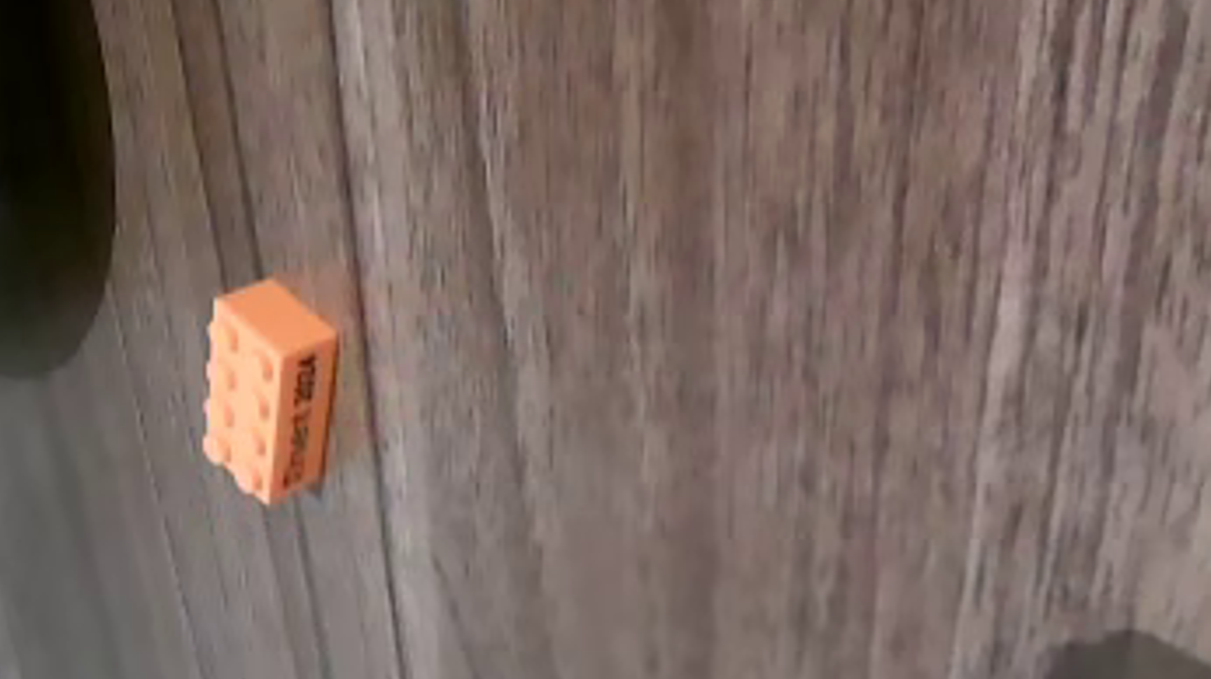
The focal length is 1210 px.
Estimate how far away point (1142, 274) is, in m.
0.12
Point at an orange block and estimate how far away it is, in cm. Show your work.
Location: (274, 355)
Edge pixels: (261, 498), (277, 285)
Span in the image = √((277 - 261)² + (498 - 285)²) = 214 px
True span ≈ 3.8 cm
Distance = focal length × true span / span in the image = 1210 × 3.8 / 214 = 21.5 cm
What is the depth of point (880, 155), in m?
0.13
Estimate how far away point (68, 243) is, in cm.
25.7
